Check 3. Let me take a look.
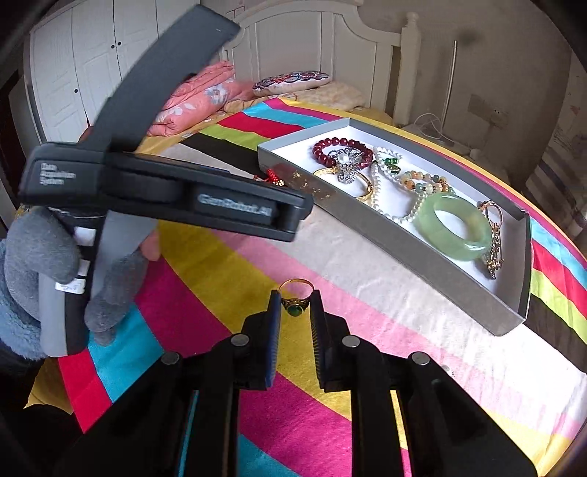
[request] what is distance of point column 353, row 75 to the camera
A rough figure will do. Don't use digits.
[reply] eighty-seven centimetres
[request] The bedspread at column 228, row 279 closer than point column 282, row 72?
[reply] yes
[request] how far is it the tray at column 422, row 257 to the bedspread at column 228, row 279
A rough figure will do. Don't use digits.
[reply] fourteen centimetres
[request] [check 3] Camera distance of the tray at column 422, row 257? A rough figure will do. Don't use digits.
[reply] fourteen centimetres
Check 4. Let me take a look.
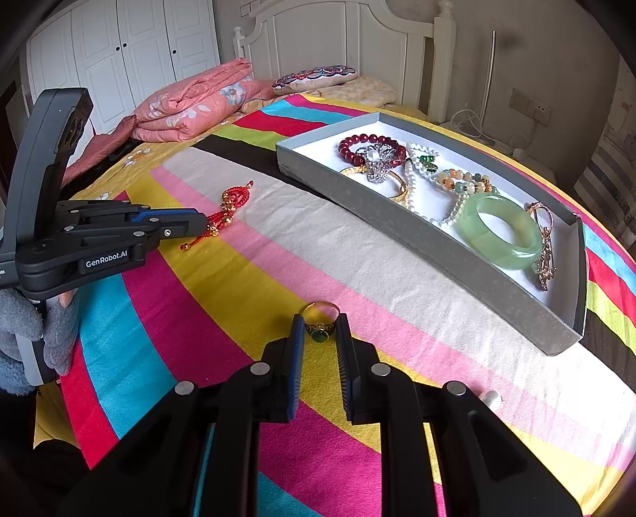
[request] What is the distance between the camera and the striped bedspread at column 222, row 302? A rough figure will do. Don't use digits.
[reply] fourteen centimetres
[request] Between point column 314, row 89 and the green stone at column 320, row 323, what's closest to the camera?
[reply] the green stone at column 320, row 323
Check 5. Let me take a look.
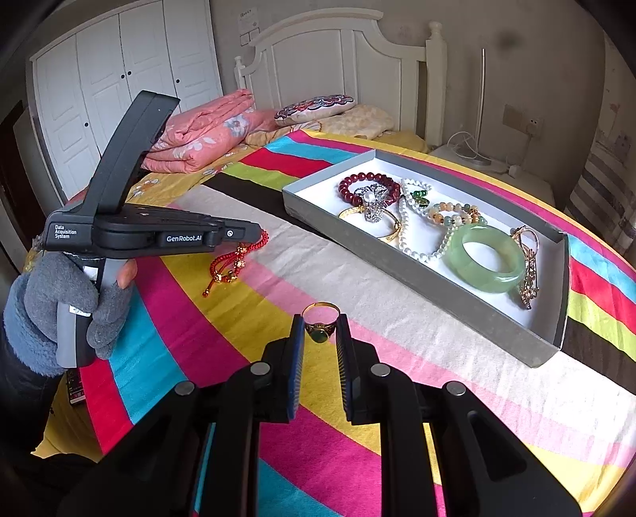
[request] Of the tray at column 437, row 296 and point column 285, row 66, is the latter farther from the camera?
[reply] yes
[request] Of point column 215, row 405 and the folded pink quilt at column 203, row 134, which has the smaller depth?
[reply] point column 215, row 405
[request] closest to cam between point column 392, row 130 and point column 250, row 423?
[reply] point column 250, row 423
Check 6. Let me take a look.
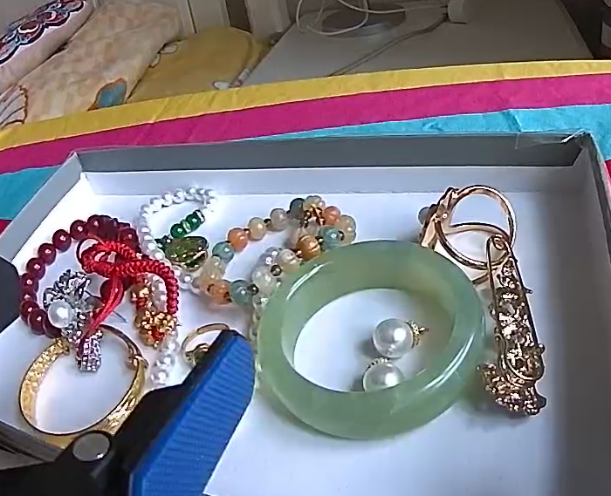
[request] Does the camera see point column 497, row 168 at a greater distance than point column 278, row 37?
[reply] no
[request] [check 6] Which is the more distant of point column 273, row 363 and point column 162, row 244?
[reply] point column 162, row 244
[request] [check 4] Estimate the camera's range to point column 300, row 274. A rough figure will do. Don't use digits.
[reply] fifteen centimetres
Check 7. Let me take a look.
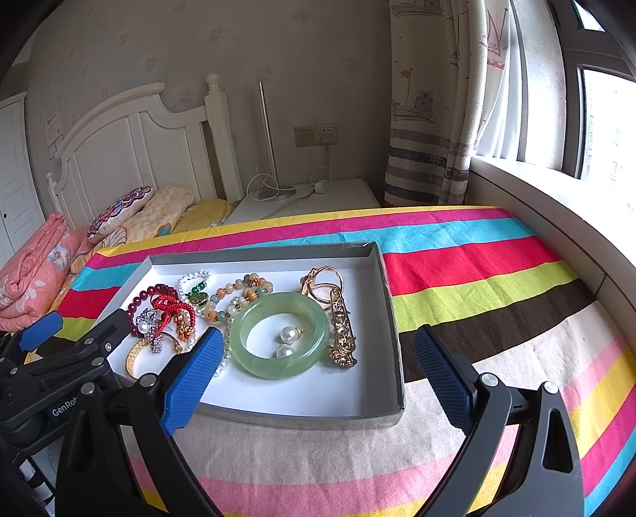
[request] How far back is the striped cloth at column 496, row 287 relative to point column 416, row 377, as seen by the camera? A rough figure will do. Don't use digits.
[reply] six centimetres
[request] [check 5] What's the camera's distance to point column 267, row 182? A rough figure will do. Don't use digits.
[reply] thirty-five centimetres
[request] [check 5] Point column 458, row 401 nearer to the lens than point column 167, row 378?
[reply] yes
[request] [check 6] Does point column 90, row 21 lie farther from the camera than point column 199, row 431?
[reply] yes
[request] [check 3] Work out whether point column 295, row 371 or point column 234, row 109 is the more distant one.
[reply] point column 234, row 109
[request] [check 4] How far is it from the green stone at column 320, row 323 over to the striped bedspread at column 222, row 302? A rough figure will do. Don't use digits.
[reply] six centimetres
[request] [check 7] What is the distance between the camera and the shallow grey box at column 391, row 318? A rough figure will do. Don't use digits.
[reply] sixteen centimetres
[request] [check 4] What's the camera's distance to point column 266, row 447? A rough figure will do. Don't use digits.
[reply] nine centimetres
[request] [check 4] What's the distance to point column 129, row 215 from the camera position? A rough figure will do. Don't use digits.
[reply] fifteen centimetres
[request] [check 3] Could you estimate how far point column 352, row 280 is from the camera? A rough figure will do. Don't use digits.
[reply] fifteen centimetres
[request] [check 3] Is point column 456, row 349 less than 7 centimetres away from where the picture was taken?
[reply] no
